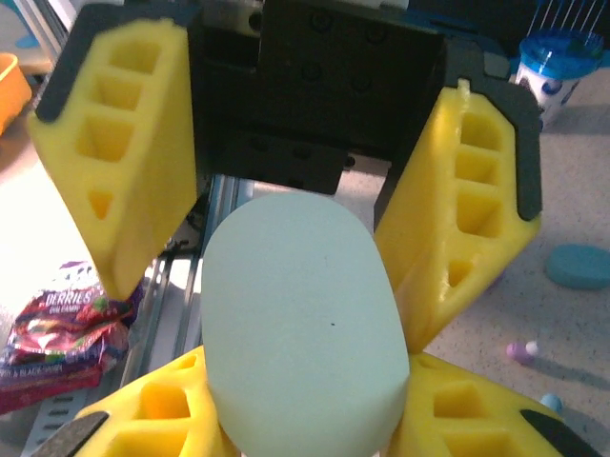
Measured from the camera, the closer of the point at (x=256, y=319) and the point at (x=208, y=208) is the point at (x=256, y=319).
The estimated depth of the point at (x=352, y=189) from the camera is 47.5 cm.
The depth of the point at (x=176, y=432) is 6.4 cm.
The actual distance between the point at (x=176, y=432) and the point at (x=285, y=423) is close to 1.9 cm.
The distance of the point at (x=256, y=319) from the point at (x=352, y=189) is about 41.6 cm.
The distance from the point at (x=208, y=208) to the point at (x=286, y=211) is 39.7 cm.
The image puts the point at (x=366, y=326) at a depth of 7.2 cm.
